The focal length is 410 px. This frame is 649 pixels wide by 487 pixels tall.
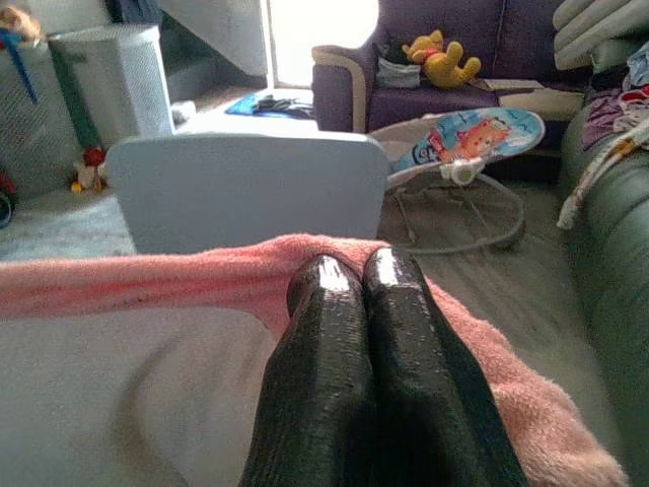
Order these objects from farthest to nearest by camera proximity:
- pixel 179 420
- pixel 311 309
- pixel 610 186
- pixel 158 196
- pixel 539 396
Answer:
pixel 610 186 → pixel 158 196 → pixel 179 420 → pixel 539 396 → pixel 311 309

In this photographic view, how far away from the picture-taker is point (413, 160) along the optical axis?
1435 mm

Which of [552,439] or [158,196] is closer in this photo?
[552,439]

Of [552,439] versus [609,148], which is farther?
[609,148]

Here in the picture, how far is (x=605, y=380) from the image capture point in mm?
901

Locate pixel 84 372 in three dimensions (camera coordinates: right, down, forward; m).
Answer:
(-0.067, 0.036, 0.114)

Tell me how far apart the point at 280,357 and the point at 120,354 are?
0.072 metres

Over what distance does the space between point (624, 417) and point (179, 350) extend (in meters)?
0.997

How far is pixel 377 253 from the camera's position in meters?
0.097

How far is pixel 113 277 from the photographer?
106mm

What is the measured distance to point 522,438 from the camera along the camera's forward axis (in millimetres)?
78

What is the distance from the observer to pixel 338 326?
2.50 inches

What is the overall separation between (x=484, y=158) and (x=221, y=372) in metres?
1.183

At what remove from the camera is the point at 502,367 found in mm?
95

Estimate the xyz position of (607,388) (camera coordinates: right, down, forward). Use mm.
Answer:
(606, 315, 888)

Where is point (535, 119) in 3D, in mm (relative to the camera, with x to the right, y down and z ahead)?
(643, -377, 1262)

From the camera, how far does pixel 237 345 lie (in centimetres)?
11.1

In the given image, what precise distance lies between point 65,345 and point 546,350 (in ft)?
3.599

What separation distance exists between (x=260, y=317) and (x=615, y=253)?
967mm

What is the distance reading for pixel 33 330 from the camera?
11.7 centimetres

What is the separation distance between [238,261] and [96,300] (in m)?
0.039

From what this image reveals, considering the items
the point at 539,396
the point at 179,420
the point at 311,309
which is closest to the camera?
the point at 311,309

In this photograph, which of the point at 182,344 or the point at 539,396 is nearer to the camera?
the point at 539,396
